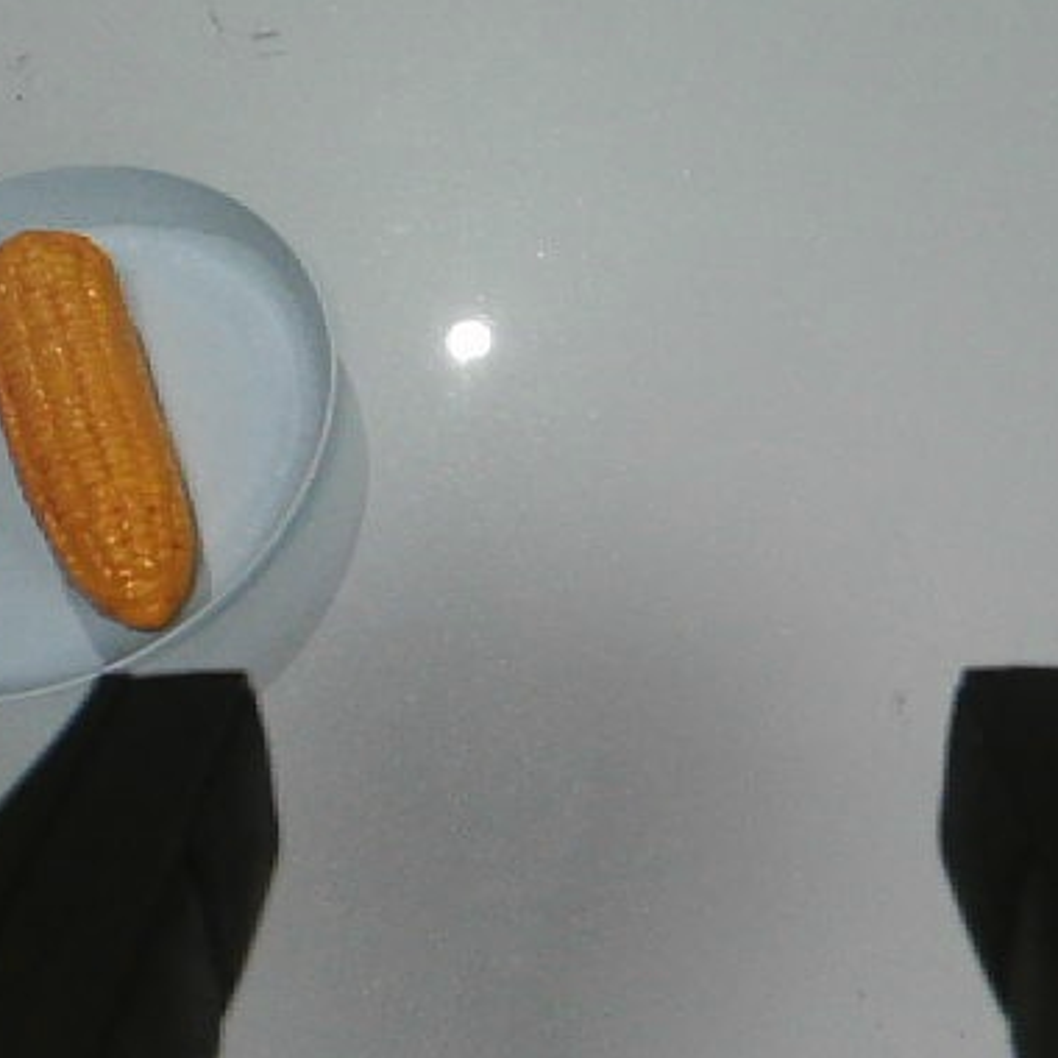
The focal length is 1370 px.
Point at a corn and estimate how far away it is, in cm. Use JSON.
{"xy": [59, 346], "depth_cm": 40.5}
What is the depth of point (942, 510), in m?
0.404
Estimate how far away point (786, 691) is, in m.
0.383
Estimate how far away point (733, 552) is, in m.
0.403
